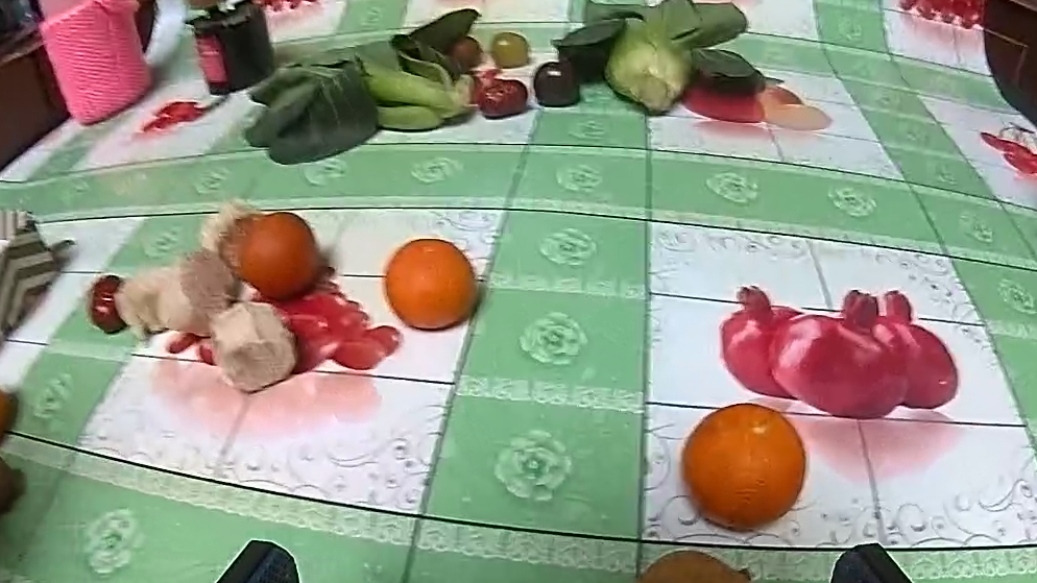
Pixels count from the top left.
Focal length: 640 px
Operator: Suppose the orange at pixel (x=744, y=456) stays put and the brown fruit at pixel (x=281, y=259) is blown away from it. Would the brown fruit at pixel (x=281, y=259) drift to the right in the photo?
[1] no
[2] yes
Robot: 1
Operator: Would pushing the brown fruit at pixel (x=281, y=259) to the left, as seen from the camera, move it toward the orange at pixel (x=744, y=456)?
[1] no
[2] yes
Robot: 1
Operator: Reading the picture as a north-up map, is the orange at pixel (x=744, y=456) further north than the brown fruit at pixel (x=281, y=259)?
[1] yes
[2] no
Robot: 2
